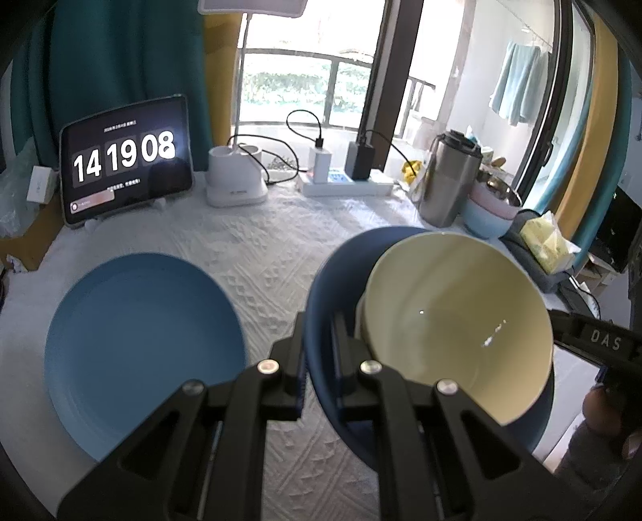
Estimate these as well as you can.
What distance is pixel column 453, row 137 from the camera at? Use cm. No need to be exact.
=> roughly 31 cm
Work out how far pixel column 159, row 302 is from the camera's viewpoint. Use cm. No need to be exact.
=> roughly 19 cm
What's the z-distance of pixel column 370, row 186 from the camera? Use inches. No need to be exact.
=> roughly 17 in
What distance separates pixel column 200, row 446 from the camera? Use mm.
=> roughly 50 mm
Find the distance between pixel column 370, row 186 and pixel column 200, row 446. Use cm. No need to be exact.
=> roughly 46 cm
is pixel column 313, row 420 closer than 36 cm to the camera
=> yes
